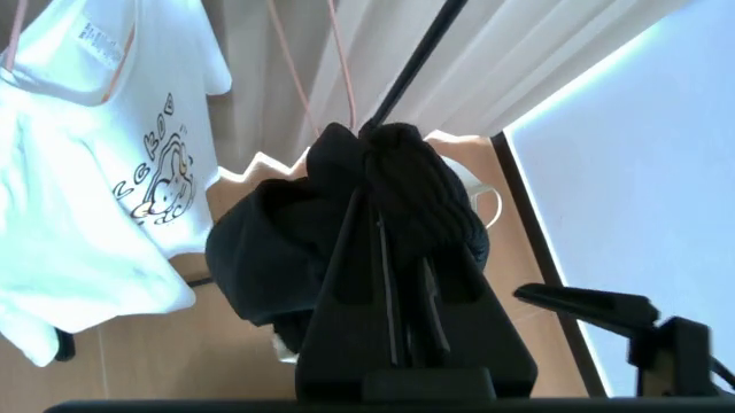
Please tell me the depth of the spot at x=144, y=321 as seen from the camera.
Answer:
1.119 meters
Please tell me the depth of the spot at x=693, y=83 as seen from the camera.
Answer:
1.027 meters
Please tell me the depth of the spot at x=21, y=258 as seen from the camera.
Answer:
0.352 meters
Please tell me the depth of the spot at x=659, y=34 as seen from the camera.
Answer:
1.081 meters
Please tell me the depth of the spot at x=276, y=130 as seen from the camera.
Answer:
1.150 meters
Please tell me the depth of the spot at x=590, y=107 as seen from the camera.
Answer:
1.298 meters
